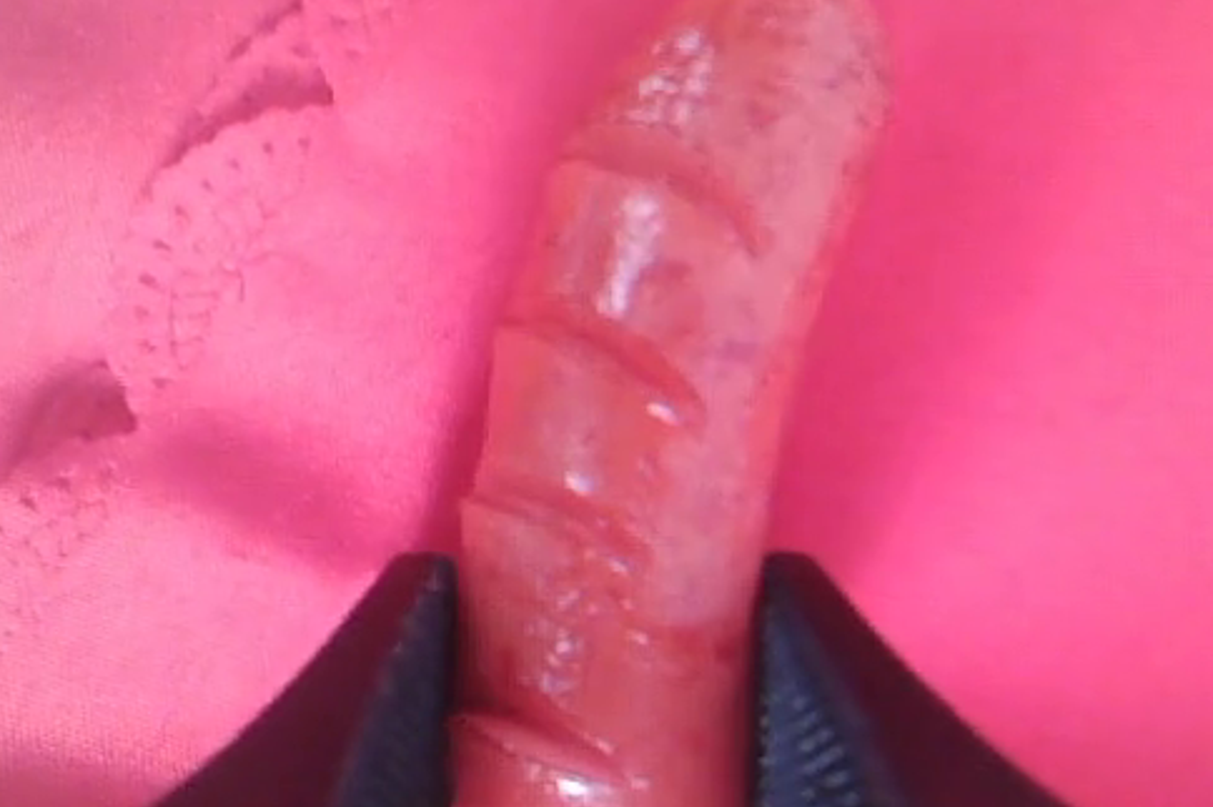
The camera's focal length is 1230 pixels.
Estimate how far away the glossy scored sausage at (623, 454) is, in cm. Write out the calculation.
Physical size ≈ 2.5 cm
Opposite edges: (488, 429), (771, 482)
Size in pixels = √((771 − 488)² + (482 − 429)²) = 288 px
Distance from the camera = focal length × physical size ÷ size in pixels = 1230 × 2.5 ÷ 288 = 10.7 cm
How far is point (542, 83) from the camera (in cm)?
12.2
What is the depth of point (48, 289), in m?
0.119
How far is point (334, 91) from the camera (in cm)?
12.0
